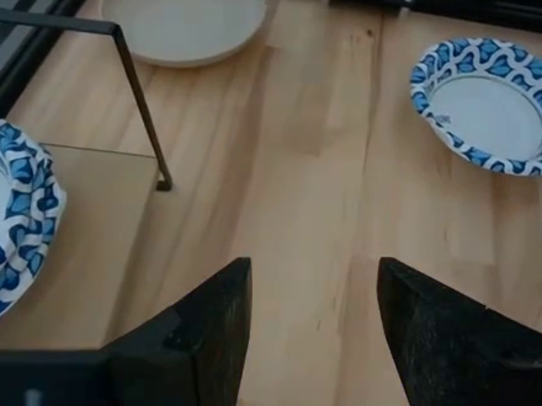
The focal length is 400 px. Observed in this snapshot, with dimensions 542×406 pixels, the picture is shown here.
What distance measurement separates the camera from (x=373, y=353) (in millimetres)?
327

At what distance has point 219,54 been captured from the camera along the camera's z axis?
18.07 inches

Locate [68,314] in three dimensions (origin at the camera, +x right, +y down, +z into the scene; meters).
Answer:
(-0.147, 0.081, 0.292)

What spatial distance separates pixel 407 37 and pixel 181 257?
400 mm

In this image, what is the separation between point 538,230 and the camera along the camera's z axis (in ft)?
1.263

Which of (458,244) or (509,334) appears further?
(458,244)

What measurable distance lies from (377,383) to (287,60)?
369mm

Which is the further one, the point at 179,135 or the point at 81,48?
the point at 81,48

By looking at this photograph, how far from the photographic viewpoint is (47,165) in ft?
0.962

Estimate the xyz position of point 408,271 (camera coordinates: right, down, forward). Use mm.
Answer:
(33, 16, 94)

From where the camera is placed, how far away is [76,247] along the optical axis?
0.317 metres

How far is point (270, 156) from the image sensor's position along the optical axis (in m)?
0.419

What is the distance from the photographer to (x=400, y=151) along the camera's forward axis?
1.399 ft

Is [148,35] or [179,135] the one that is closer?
[179,135]

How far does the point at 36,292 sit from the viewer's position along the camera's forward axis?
298mm

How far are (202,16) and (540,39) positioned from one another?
0.451 meters

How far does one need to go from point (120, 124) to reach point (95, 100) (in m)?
0.048

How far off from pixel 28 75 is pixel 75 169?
0.191 metres

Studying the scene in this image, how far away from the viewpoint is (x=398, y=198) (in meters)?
0.398

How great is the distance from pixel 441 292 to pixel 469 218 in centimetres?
34.8

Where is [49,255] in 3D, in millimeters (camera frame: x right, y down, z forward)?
(-171, 41, 312)

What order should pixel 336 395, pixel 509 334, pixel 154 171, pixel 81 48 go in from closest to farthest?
pixel 509 334, pixel 336 395, pixel 154 171, pixel 81 48

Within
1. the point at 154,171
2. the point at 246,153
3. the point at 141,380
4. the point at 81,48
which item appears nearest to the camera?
the point at 141,380
